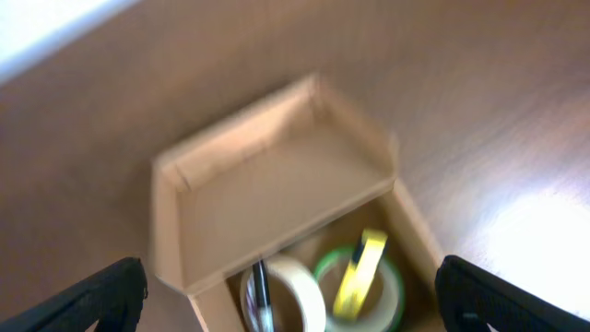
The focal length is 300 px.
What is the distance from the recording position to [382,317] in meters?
0.287

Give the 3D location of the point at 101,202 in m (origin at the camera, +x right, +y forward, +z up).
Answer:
(-0.224, 0.343, -0.041)

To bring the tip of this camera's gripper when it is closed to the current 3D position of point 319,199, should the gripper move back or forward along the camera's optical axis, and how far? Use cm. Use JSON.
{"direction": "forward", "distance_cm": 15.8}

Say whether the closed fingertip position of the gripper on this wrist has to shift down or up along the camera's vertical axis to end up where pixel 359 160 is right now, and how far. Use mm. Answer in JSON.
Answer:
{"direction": "up", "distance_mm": 40}

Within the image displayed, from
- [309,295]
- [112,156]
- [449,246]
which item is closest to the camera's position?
[309,295]

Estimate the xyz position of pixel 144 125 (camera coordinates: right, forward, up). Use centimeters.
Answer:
(-17.9, 35.2, 4.8)

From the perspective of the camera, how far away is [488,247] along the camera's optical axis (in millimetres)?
326

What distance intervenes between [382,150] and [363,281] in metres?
0.124

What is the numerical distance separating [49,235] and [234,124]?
255mm

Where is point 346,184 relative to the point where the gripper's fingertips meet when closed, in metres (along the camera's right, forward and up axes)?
(0.043, 0.158, 0.018)

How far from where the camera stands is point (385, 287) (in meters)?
0.290

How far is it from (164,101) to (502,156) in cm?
39.7

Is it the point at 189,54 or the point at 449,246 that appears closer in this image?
the point at 449,246

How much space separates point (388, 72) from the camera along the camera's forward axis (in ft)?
1.154

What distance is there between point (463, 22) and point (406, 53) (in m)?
0.080

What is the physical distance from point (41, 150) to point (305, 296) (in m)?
0.350

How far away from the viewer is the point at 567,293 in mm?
318

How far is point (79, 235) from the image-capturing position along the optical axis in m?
0.340

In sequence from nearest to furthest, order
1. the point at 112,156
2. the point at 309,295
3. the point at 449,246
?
the point at 309,295 → the point at 449,246 → the point at 112,156

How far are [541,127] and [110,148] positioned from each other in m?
0.501

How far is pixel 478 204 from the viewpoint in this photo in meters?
0.331

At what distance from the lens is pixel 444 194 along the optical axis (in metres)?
0.334

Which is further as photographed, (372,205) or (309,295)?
(372,205)

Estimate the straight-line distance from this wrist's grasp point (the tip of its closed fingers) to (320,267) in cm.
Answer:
24.3

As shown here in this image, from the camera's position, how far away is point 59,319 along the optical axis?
6.1 centimetres

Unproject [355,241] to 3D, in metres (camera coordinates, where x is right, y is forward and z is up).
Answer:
(0.065, 0.329, -0.082)

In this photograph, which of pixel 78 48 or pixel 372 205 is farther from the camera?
pixel 78 48
